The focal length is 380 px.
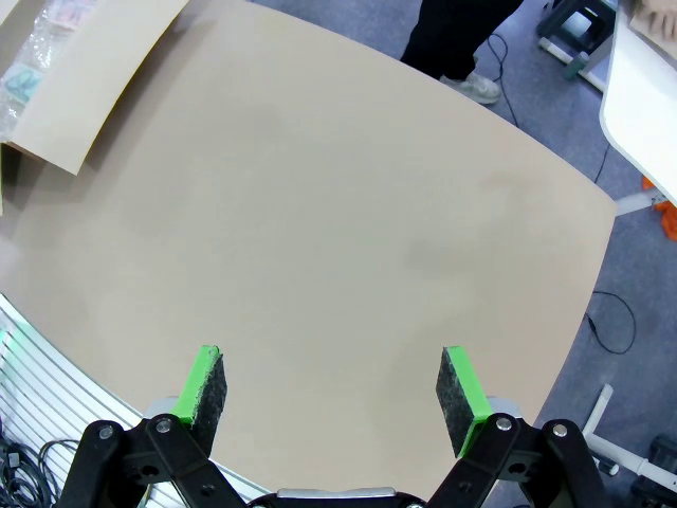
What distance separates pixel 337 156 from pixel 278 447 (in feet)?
1.25

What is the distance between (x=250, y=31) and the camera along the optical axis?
477mm

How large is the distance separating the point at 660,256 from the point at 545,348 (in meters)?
1.62

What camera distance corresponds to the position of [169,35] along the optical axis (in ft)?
1.58

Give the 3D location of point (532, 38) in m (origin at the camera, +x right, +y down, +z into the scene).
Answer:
(0.958, -1.104, 1.499)

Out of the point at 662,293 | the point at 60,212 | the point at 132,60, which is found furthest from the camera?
the point at 662,293

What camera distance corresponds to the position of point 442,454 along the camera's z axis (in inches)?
17.79

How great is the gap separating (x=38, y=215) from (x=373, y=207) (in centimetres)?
50.7

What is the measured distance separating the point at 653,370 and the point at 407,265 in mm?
1788

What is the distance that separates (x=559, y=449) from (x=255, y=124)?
47.6 centimetres

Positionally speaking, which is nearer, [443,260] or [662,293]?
[443,260]

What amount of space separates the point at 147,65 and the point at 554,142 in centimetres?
160.3

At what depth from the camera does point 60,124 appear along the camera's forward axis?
39.3 centimetres

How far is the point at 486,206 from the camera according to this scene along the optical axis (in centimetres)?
47.9

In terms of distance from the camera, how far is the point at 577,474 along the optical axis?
7.2cm

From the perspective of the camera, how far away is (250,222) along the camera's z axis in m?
0.46

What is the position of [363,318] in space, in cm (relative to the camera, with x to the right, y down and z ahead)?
(2.9, 6.9, 46.0)

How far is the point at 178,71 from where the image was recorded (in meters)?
0.47

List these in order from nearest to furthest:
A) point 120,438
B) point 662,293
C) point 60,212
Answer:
point 120,438 < point 60,212 < point 662,293

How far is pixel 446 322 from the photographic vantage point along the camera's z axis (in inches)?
18.27

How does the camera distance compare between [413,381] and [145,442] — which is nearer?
[145,442]

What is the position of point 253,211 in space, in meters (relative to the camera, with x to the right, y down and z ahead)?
(-0.105, -0.061, 0.456)

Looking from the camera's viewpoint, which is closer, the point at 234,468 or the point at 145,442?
the point at 145,442
